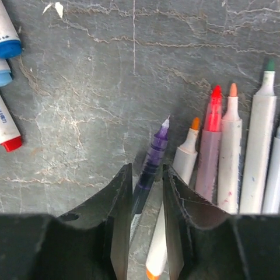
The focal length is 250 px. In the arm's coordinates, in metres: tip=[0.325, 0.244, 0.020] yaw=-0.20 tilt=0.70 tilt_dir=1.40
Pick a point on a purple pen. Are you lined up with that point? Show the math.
Purple pen: pixel (154, 158)
Spot straight below the gripper: (148, 168)
Offset right in the picture ≈ 0.004 m
Offset up in the picture ≈ 0.007 m
Picture right, in the arm's axes = (cos(yaw), sin(yaw)) = (cos(-0.20), sin(-0.20)) = (0.980, -0.199)
Picture up, in the arm's axes = (-sin(yaw), cos(yaw)) = (0.199, 0.980)
Move = offset right × picture right + offset up × picture up = 0.004 × (0.980, -0.199) + 0.007 × (0.199, 0.980) = (0.005, 0.006) m
Target = tip + move = (0.325, 0.244) + (0.005, 0.006) = (0.330, 0.250) m
Distance to move = √(0.005² + 0.006²) = 0.008 m
Lined up (within 0.02 m)? 0.008 < 0.02, so yes
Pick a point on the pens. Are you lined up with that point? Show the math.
Pens: pixel (260, 146)
Spot straight below the gripper: (148, 168)
Offset right in the picture ≈ 0.064 m
Offset up in the picture ≈ 0.014 m
Picture right, in the arm's axes = (cos(yaw), sin(yaw)) = (cos(-0.20), sin(-0.20)) = (0.980, -0.199)
Picture up, in the arm's axes = (-sin(yaw), cos(yaw)) = (0.199, 0.980)
Move = offset right × picture right + offset up × picture up = 0.064 × (0.980, -0.199) + 0.014 × (0.199, 0.980) = (0.066, 0.001) m
Target = tip + move = (0.325, 0.244) + (0.066, 0.001) = (0.391, 0.245) m
Distance to move = √(0.066² + 0.001²) = 0.066 m
Lined up (within 0.02 m)? 0.066 ≥ 0.02, so no
